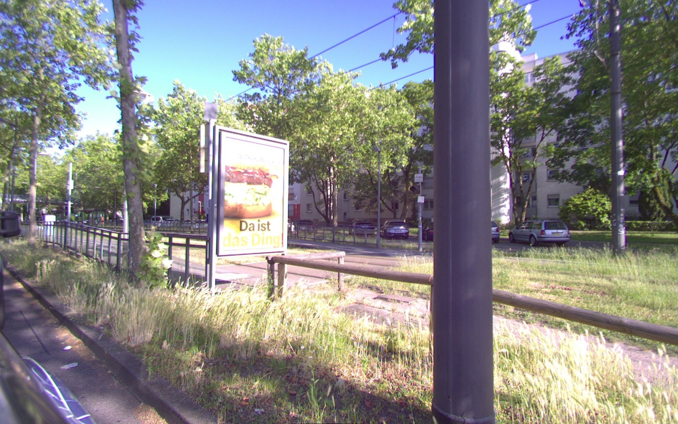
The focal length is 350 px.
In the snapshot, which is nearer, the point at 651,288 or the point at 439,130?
the point at 439,130

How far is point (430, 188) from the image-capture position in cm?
4613

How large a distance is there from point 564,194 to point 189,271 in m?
39.9

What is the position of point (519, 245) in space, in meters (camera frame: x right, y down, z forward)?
(11.17, 1.99, 21.11)

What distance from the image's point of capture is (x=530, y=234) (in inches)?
794

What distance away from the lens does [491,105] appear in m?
1.89

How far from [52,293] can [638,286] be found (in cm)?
1088

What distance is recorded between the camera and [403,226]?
25.8 m

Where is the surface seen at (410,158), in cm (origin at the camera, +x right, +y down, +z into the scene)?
(753, -495, 3460)

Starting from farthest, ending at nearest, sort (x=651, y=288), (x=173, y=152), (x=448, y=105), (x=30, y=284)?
(x=173, y=152) > (x=30, y=284) > (x=651, y=288) > (x=448, y=105)

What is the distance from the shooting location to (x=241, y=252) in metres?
5.51

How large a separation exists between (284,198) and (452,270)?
4.78 meters

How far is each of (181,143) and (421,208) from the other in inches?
1204

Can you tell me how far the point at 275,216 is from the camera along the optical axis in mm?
6107

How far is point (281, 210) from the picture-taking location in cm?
617

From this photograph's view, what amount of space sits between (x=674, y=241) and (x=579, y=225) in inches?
497

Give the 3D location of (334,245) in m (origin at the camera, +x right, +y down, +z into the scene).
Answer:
(0.03, 1.69, 17.97)

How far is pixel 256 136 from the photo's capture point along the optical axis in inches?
230

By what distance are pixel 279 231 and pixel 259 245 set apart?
48 centimetres

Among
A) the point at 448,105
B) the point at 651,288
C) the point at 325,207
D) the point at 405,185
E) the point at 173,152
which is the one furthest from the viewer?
the point at 325,207

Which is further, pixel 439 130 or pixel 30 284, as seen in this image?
pixel 30 284

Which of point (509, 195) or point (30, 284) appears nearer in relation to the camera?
point (30, 284)

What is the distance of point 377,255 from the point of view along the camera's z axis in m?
13.9
